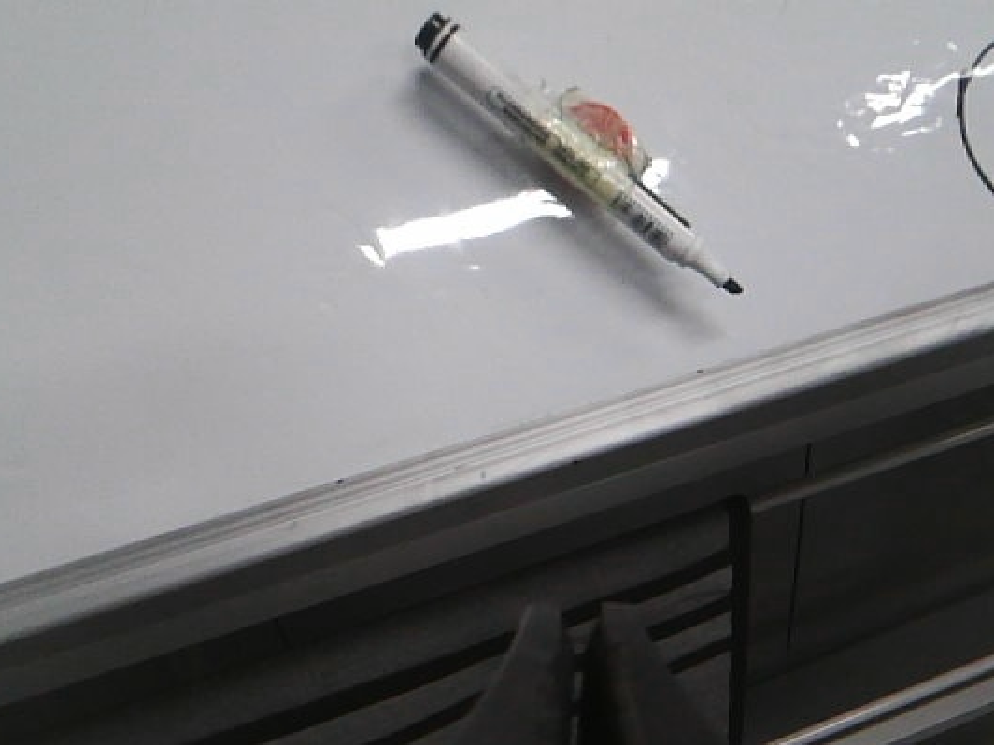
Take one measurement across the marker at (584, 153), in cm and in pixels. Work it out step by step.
Actual size ≈ 1.5 cm
Edges: (566, 176), (596, 141)
Size in pixels = √((596 − 566)² + (176 − 141)²) = 46 px
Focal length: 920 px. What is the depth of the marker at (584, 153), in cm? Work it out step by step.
Distance = focal length × actual size ÷ size in pixels = 920 × 1.5 ÷ 46 = 30.0 cm
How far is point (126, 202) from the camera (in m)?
0.291
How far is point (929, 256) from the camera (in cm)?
36.3
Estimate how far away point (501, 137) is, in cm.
31.9
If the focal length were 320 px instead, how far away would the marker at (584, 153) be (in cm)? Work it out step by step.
Distance = focal length × actual size ÷ size in pixels = 320 × 1.5 ÷ 46 = 10.4 cm
